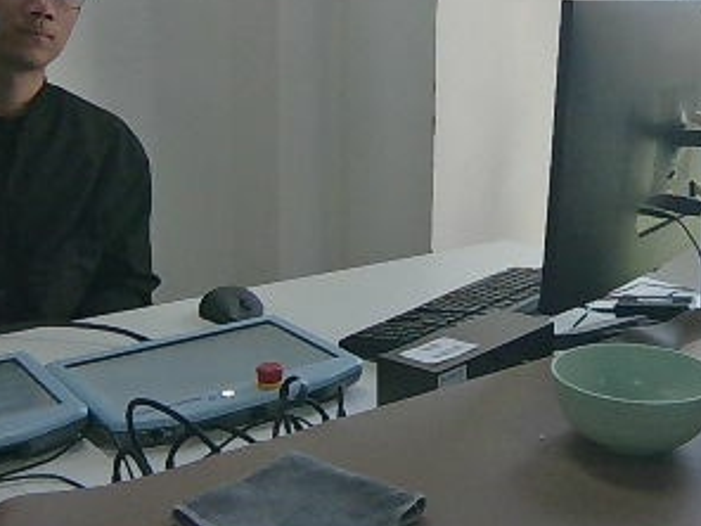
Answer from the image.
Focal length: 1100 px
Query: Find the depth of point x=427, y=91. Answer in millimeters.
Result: 2578
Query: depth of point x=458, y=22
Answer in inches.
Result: 101.1
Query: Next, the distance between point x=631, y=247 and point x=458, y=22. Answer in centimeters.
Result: 146.3
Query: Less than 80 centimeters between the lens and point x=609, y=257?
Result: no
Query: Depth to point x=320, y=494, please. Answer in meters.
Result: 0.770
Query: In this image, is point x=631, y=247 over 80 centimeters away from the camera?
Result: yes
